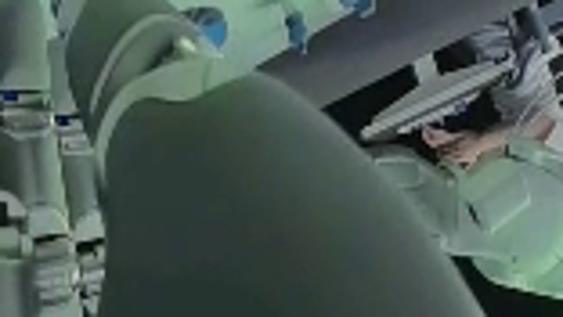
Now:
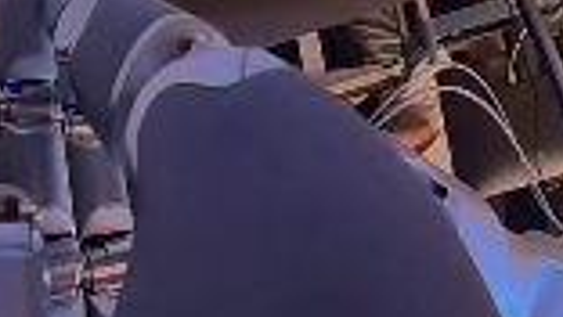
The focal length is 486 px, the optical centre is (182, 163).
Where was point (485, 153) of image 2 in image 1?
out of view
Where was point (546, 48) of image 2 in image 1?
out of view
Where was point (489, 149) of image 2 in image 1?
out of view
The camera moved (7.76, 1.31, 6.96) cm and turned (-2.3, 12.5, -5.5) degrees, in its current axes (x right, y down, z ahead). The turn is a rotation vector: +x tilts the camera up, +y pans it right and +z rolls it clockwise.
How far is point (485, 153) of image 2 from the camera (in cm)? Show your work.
Match in image 1: out of view, so can't triangulate
Depth ≈ 129.3 cm
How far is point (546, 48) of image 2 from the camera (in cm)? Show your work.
Match in image 1: out of view, so can't triangulate
Depth ≈ 57.0 cm
